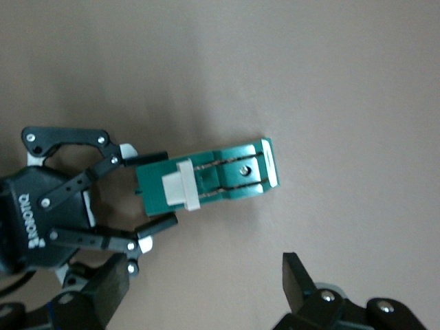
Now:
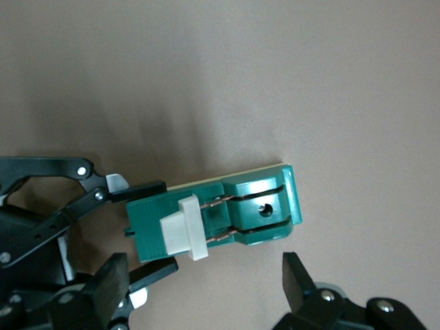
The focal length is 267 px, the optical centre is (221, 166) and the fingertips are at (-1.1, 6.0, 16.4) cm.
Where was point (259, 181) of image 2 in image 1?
[241, 147]
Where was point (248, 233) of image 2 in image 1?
[232, 190]
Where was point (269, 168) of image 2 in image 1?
[252, 140]
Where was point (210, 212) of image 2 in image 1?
[203, 175]
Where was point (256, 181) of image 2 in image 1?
[239, 148]
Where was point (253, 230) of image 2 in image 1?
[235, 188]
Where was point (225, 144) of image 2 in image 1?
[217, 121]
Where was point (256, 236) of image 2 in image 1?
[239, 193]
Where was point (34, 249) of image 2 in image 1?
[67, 198]
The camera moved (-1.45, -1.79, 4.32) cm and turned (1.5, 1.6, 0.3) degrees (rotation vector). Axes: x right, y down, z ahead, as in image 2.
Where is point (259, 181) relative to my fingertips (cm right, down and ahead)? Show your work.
In image 1: (241, 147)
Lens distortion: small
Corrected for the turn = (241, 147) rotated by (-1.5, -1.6, -0.3) degrees = (233, 154)
Parallax in y = 154 − 181 = -27 px
Pixels from centre = 154 − 166 = -12 px
Depth = (focal length × move down − pixels from centre × move ahead) ÷ parallax = (267 × (-1.79) − (-12) × 4.32) ÷ (-27) = (-477.93 − (-51.84)) ÷ (-27) = -426.09 ÷ (-27) = 15.8 cm
Right of the camera = (x − centre x) × depth ÷ focal length = (259 − 221) × 15.8 ÷ 267 = 2.2 cm
Down from the camera = (y − centre y) × depth ÷ focal length = (181 − 166) × 15.8 ÷ 267 = 0.9 cm
From the fingertips = (right, down, depth) − fingertips = (2.2, 0.9, 15.8) − (-1.1, 6.0, 16.4) = (3.3, -5.1, -0.6) cm
Would the fingertips close on that exact spot? no
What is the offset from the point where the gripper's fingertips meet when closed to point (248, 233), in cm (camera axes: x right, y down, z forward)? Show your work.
In image 1: (232, 190)
Lens distortion: small
Corrected for the turn = (232, 190) rotated by (-1.5, -1.6, -0.3) degrees = (225, 197)
Parallax in y = 197 − 233 = -36 px
Pixels from centre = 197 − 166 = 31 px
Depth = (focal length × move down − pixels from centre × move ahead) ÷ parallax = (267 × (-1.79) − 31 × 4.32) ÷ (-36) = (-477.93 − 133.92) ÷ (-36) = -611.85 ÷ (-36) = 17.0 cm
Right of the camera = (x − centre x) × depth ÷ focal length = (248 − 221) × 17.0 ÷ 267 = 1.7 cm
Down from the camera = (y − centre y) × depth ÷ focal length = (233 − 166) × 17.0 ÷ 267 = 4.3 cm
From the fingertips = (right, down, depth) − fingertips = (1.7, 4.3, 17.0) − (-1.1, 6.0, 16.4) = (2.8, -1.7, 0.6) cm
Would the fingertips close on that exact spot? maybe
